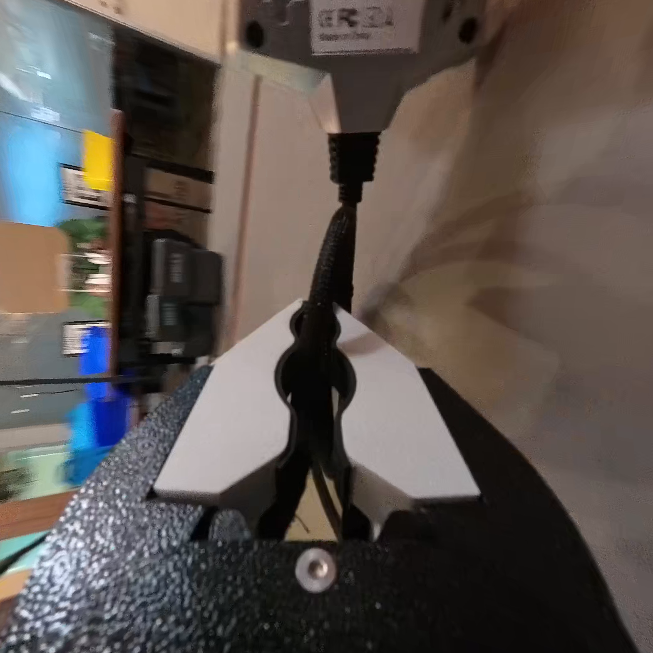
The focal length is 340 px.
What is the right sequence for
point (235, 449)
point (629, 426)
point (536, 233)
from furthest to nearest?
1. point (536, 233)
2. point (629, 426)
3. point (235, 449)

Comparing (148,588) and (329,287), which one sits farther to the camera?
(329,287)

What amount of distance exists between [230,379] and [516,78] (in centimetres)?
15.5

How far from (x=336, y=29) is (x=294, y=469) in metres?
0.136

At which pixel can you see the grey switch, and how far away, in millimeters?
(358, 24), 109 millimeters

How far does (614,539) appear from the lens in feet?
0.337

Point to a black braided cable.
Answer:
(328,266)

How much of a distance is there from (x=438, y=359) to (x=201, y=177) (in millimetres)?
1992

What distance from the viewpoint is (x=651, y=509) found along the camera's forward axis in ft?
0.317

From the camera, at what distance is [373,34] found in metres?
0.112

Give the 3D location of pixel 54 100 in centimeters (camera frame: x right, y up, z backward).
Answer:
(-232.8, 191.9, -282.8)

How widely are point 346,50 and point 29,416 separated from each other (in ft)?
14.360

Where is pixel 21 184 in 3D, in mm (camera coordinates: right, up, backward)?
(-2623, 1206, -2806)

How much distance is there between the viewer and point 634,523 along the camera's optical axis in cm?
9.9

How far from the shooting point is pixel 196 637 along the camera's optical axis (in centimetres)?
4.1

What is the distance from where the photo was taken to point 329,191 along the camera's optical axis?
0.806 feet

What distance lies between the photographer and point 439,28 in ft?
0.385

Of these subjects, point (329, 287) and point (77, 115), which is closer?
point (329, 287)

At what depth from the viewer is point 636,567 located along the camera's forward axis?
9.9 cm
